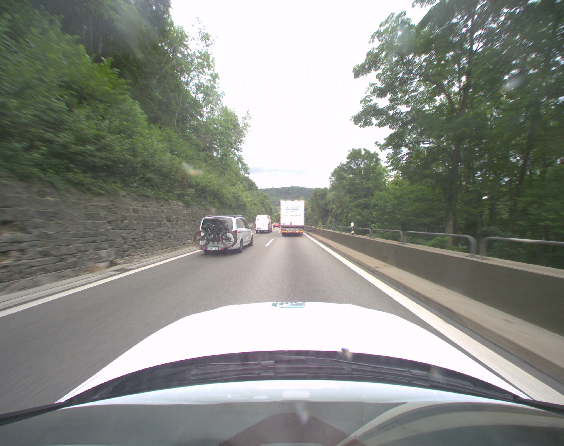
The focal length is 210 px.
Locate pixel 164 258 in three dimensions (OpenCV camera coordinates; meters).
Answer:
(-5.16, 1.55, 8.95)

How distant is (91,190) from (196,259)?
421cm

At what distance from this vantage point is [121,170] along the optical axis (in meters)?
8.87

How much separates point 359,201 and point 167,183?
17932 millimetres

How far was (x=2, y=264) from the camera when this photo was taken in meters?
4.52

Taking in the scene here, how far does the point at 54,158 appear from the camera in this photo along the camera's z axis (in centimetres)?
624

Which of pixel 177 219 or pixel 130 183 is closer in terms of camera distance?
pixel 130 183

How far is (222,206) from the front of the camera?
2248cm

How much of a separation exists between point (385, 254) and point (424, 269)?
2.10m

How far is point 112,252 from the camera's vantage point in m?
7.32

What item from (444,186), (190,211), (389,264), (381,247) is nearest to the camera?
(389,264)

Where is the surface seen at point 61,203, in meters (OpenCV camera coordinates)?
(-6.47, -0.50, 6.07)

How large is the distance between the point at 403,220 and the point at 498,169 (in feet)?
26.1

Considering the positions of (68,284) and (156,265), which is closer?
(68,284)

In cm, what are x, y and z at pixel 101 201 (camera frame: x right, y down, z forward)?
(-655, -70, 751)

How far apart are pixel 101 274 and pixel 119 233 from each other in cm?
200

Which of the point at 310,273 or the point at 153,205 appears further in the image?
the point at 153,205

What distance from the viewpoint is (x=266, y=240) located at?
17.8 m

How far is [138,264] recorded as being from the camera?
781 cm

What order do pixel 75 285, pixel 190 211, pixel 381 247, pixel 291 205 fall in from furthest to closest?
pixel 291 205 > pixel 190 211 > pixel 381 247 > pixel 75 285

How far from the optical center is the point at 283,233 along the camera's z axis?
79.9 ft

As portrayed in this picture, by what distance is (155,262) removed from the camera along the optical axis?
8124mm

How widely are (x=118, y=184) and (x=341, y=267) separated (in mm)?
9236
